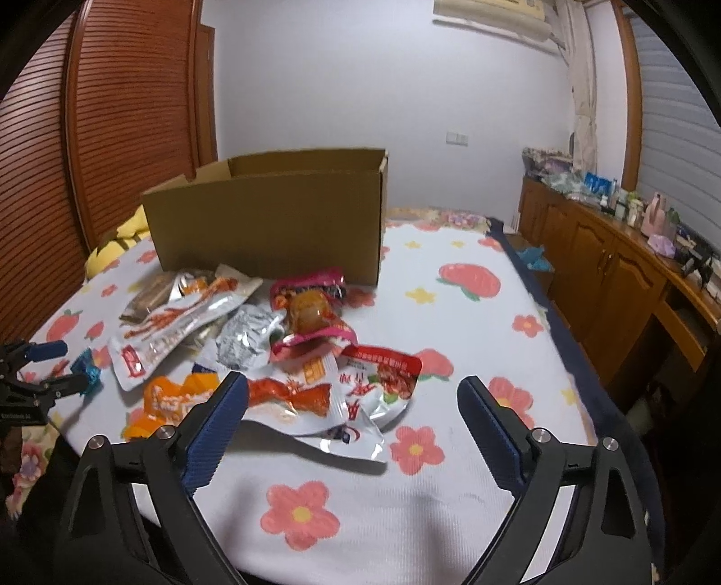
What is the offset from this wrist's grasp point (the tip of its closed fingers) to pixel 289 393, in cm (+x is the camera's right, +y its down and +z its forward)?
(-4.2, 2.7, 4.3)

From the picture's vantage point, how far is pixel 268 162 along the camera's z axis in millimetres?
451

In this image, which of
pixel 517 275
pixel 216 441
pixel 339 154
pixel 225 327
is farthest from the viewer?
pixel 339 154

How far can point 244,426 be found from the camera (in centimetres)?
16.5

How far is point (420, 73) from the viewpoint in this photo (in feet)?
4.822

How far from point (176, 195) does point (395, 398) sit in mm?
308

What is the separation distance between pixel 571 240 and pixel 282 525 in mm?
1731

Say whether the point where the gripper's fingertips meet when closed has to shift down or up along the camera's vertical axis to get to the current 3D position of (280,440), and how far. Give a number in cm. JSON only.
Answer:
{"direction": "down", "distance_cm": 5.6}

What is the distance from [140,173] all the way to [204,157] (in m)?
0.448

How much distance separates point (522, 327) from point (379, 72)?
210.3 cm

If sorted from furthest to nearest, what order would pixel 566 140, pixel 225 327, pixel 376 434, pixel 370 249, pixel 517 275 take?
pixel 566 140 > pixel 517 275 > pixel 370 249 > pixel 225 327 > pixel 376 434

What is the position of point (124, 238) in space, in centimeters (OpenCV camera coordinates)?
(-65.3, -17.1, 58.6)

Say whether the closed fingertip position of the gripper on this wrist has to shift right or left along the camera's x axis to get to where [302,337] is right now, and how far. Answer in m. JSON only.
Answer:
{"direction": "left", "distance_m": 0.037}

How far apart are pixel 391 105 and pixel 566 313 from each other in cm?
181.2

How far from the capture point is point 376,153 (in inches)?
16.48

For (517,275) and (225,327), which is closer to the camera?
(225,327)

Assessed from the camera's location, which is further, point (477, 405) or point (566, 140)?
point (566, 140)

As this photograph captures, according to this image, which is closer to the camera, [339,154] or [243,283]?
[243,283]

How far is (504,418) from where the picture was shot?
7.4cm

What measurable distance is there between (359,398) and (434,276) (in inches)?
7.80

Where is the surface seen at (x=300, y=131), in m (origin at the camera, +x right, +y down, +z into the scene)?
(-0.399, -1.297, 1.857)

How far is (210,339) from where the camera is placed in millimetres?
228

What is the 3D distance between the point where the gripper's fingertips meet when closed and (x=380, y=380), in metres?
0.056

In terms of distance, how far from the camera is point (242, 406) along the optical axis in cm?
9.9

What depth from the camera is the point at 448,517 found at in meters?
0.112

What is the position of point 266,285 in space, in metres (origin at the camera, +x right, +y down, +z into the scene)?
(-0.096, -0.014, 0.305)

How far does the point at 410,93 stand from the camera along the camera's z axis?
1582mm
